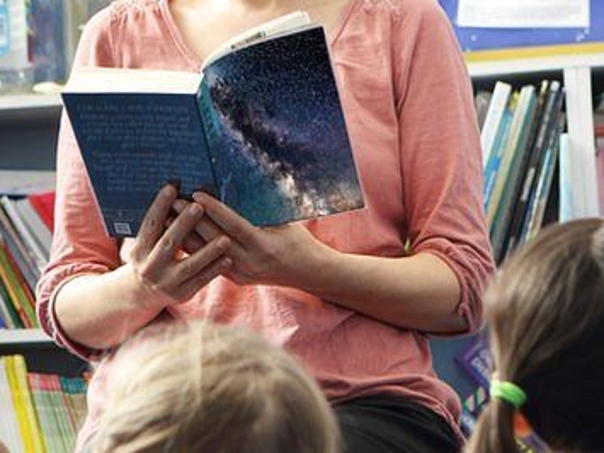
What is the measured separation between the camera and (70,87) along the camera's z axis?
1.56m

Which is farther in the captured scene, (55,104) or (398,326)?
(55,104)

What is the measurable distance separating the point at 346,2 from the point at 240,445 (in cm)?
88

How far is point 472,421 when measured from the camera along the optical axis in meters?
2.62

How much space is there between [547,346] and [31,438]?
1433mm

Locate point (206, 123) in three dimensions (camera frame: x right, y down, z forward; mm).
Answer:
(-85, -92, 1552)

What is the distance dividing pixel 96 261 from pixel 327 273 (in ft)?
0.99

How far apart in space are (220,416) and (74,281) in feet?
2.29

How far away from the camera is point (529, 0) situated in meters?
2.70

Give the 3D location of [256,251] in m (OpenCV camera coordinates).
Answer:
(-0.04, 0.02, 1.64)

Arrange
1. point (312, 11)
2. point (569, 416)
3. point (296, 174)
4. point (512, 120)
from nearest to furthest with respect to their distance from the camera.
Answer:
point (569, 416) → point (296, 174) → point (312, 11) → point (512, 120)

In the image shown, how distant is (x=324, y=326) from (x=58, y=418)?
0.98 metres

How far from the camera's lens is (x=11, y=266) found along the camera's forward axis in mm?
2636

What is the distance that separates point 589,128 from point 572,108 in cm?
4

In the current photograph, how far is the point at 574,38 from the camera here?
2707mm

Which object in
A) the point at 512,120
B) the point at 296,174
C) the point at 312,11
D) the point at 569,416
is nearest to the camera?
the point at 569,416

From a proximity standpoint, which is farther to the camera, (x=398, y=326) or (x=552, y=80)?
(x=552, y=80)

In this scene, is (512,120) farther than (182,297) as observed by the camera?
Yes

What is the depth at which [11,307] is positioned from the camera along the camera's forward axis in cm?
263

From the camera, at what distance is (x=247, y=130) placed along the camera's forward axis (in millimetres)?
1565

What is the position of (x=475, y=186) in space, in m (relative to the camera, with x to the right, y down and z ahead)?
(0.18, -0.04, 1.83)

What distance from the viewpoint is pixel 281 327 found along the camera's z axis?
173 centimetres

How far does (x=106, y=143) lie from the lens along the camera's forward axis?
5.22ft
